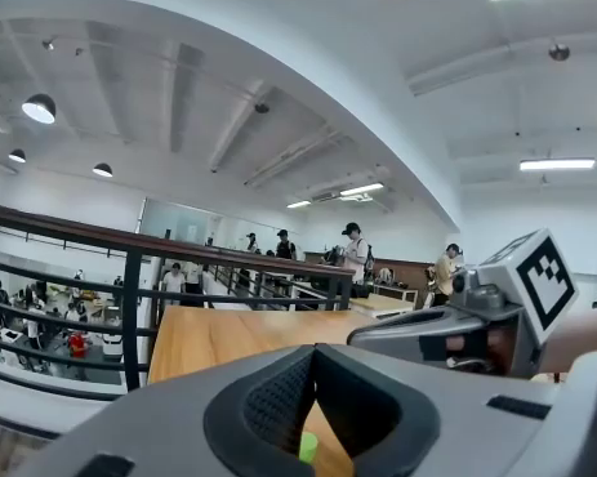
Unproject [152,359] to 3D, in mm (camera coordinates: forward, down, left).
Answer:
(305, 239, 302)

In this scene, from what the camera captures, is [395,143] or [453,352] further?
[395,143]

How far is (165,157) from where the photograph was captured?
188.42 inches

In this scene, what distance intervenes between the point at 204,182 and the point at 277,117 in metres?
3.245

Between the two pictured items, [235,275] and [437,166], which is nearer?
[437,166]

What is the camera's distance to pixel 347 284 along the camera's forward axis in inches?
52.40

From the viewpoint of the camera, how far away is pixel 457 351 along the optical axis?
0.332ft

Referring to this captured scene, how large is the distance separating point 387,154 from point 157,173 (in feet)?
18.731

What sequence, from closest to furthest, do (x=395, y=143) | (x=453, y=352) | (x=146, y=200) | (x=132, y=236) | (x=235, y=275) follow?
(x=453, y=352) < (x=132, y=236) < (x=395, y=143) < (x=235, y=275) < (x=146, y=200)

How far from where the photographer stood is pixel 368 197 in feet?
14.311

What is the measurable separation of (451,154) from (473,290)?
410.3 cm

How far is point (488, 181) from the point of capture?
2952mm

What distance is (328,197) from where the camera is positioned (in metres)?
5.022

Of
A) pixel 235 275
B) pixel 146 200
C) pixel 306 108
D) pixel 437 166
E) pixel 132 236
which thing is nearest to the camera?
pixel 132 236

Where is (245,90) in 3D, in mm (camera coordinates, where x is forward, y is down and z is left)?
(2645, -2324, 850)

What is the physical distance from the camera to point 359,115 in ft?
4.374

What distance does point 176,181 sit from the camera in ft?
16.381

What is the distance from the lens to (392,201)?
16.054 ft

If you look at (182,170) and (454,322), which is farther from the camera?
(182,170)

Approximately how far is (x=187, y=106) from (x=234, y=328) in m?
4.447

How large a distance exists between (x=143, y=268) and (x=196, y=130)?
3302 mm

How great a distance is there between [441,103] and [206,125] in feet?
14.531

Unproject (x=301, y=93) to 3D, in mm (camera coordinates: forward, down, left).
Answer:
(1188, -1007, -5)
